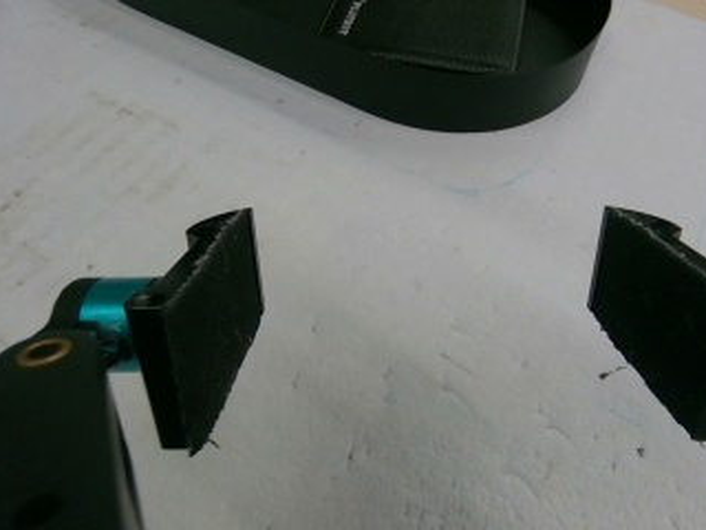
I want the one farther from the camera, point 554,489 or point 365,91.
point 365,91

farther from camera: point 665,458 or the black oval tray @ 495,93?
the black oval tray @ 495,93

How far is point 254,305 from where the picture was taken? Report lengths in centimeters.
11.0 cm

Point 84,272 and point 530,133: how much farther off is the second one? Report lengths in centimeters.
3.8 cm

What distance is point 601,102 from the camera at? Report lengths in centimeters.
22.1 cm

Find the distance between the black oval tray @ 495,93 and point 254,305. Report lengths in centimeters.
14.0 cm

Not the pixel distance, the real one: how far is point 554,489 from point 601,102? Report lengths in centimeters.
17.8 cm

I need the actual distance from point 530,133 to point 84,272, not the on-screen one. Report lengths in centimeters.
18.6 cm

